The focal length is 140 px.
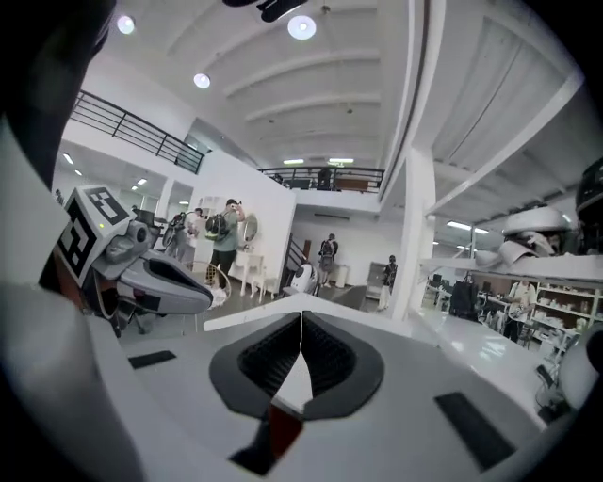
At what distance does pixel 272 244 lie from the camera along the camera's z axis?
273.7 centimetres

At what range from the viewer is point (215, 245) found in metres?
2.27

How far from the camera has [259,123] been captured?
5.06 meters

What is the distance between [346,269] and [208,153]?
6.19 meters

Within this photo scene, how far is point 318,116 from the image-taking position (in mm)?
4289

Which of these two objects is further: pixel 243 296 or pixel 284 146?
pixel 284 146

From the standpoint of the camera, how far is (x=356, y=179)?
4.03 m

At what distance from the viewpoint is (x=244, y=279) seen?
2.45m

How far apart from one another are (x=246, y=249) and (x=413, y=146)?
298.4cm

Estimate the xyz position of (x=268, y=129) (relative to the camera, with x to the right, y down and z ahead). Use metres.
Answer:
(-1.513, -5.096, 5.369)

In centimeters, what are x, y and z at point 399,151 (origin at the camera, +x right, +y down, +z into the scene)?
(138.1, -128.3, 157.3)

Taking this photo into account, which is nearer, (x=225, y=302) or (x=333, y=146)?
(x=225, y=302)

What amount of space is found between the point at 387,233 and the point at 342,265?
1.83m

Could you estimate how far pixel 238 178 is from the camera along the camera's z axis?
3.21 metres

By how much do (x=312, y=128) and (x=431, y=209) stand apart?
605.5 centimetres

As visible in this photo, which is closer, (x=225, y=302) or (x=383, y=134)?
(x=225, y=302)

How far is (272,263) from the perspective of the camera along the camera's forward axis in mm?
2687
